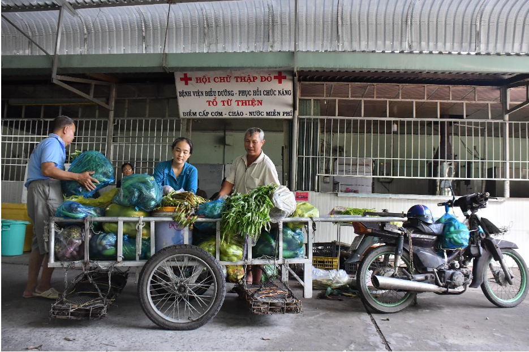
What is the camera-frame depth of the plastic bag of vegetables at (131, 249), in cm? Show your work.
Opposite edges: (122, 247), (150, 247)
Real size parallel to the image plane ≈ 25.5 cm
Size in the image = 150 - 122 = 28 px
Focal length ≈ 350 px
Distance = focal length × real size / size in the image = 350 × 25.5 / 28 = 318.8 cm
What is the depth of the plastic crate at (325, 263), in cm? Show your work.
Opposite edges: (312, 262), (339, 264)
Real size parallel to the image plane ≈ 37.4 cm
Size in the image = √((339 - 312)² + (264 - 262)²) = 27 px
Distance = focal length × real size / size in the image = 350 × 37.4 / 27 = 484.8 cm
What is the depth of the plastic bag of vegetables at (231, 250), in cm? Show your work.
Opposite edges: (219, 251), (243, 251)
Real size parallel to the image plane ≈ 22.0 cm
Size in the image = 243 - 219 = 24 px
Distance = focal length × real size / size in the image = 350 × 22.0 / 24 = 320.8 cm
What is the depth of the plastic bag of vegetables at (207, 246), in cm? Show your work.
Opposite edges: (213, 236), (213, 256)
Real size parallel to the image plane ≈ 19.0 cm
Size in the image = 256 - 236 = 20 px
Distance = focal length × real size / size in the image = 350 × 19.0 / 20 = 332.5 cm
